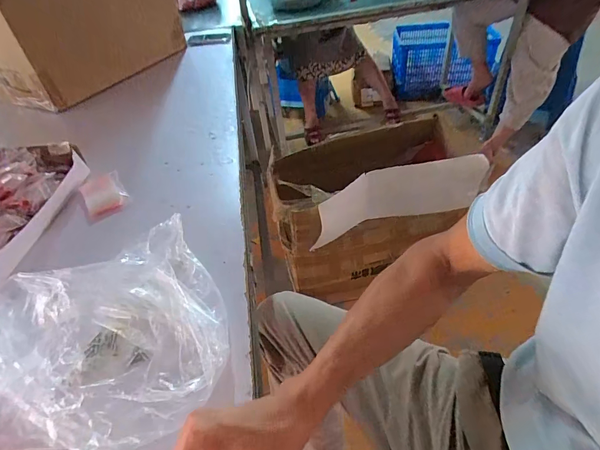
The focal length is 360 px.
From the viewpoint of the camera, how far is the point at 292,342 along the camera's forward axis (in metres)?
0.61

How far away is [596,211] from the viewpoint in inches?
9.63

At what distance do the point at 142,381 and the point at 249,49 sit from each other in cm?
148.9

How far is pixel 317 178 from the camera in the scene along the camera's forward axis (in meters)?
1.32

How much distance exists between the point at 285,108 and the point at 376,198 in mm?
1644

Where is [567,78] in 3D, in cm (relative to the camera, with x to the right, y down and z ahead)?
(138.2, -75.5, 187.0)

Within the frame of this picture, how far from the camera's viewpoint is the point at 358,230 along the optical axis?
42.01 inches

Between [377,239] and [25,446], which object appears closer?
[25,446]

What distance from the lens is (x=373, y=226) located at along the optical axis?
107.4 cm

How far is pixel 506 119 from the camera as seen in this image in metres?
1.88

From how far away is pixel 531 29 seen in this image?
178.9 cm

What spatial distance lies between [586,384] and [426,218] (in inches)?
34.24

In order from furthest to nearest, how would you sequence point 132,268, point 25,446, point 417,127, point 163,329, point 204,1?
point 204,1
point 417,127
point 132,268
point 163,329
point 25,446

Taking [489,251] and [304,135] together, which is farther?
[304,135]

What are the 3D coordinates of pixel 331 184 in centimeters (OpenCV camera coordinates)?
(11.7, -15.2, 136.4)

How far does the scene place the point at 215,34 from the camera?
1362mm

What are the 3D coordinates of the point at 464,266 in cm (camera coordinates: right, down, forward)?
(16.7, 4.2, 36.7)

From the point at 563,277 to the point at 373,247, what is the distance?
86.4 cm

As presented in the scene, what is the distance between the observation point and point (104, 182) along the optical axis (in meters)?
0.63

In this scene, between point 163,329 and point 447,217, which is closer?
point 163,329

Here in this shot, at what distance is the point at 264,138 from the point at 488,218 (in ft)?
6.32

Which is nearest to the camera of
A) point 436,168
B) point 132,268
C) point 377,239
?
point 132,268

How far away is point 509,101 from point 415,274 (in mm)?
1873
